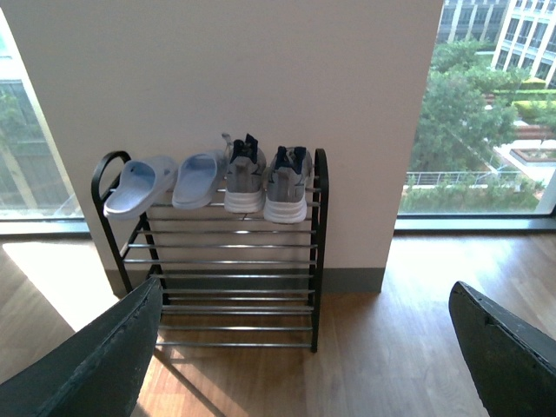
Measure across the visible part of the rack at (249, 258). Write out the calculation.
True size ~ 48.6 cm
Edge pixels: (110, 250), (324, 250)
Apparent size = 324 - 110 = 214 px
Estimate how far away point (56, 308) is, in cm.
106.5
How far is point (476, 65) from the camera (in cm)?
103.0
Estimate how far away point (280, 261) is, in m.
1.020
